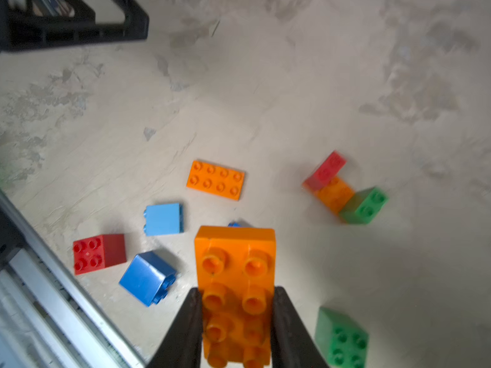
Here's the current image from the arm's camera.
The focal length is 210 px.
1. How long does the long orange lego brick at (215,179) measure from end to end in centimetres?
6.4 centimetres.
2. Width across the long orange lego brick at (215,179), please. Use centimetres.
3.2 centimetres.
3. Find the real distance, not the image one, between the long orange lego brick at (215,179) and the light blue brick at (162,216). Use centimetres.
7.1 centimetres.
4. From this photo, how wide is the light blue brick at (162,216) in centimetres?
4.2 centimetres.
